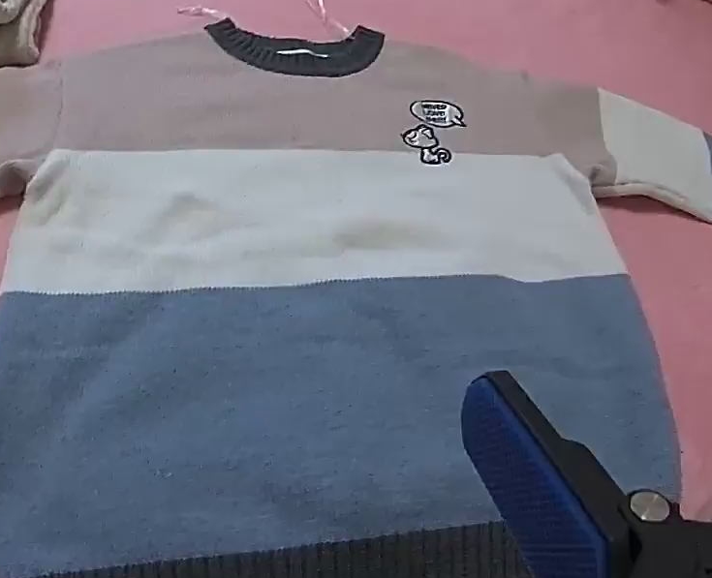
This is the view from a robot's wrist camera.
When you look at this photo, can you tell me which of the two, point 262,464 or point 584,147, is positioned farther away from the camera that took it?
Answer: point 584,147
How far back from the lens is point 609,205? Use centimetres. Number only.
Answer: 50
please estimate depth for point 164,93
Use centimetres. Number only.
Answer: 46
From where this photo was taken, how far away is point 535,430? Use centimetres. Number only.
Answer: 10
